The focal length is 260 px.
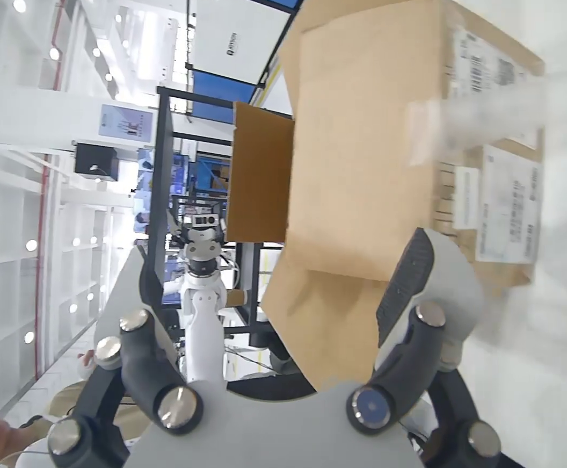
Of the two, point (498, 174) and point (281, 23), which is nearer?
point (498, 174)

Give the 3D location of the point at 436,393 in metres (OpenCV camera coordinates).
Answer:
(0.047, 0.049, 0.080)

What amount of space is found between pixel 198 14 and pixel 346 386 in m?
2.975

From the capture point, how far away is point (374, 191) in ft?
0.692

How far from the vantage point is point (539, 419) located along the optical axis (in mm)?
240

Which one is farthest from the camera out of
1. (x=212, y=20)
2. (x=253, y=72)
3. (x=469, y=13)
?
(x=253, y=72)

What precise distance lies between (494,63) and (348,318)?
0.264 meters

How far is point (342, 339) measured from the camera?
0.820 feet

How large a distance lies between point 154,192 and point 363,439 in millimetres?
884

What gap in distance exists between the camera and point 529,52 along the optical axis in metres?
0.215

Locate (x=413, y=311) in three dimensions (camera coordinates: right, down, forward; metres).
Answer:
(0.038, 0.023, 0.076)

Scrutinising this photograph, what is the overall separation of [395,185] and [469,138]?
68 millimetres

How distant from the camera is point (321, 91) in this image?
23.6 cm

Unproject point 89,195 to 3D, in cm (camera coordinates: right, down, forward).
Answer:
(-332.6, -62.1, 435.8)

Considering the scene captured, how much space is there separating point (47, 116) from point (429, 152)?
13.105ft

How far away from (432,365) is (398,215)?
0.495 feet

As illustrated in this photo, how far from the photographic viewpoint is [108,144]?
9.777ft

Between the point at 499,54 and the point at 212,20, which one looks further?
the point at 212,20

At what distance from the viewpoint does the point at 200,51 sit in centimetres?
253.6

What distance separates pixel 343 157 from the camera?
0.225 m

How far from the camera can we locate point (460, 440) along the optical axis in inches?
2.50

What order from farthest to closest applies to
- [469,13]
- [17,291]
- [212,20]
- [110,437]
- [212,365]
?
[17,291] > [212,20] > [212,365] > [469,13] > [110,437]

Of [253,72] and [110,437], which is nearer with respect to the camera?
[110,437]
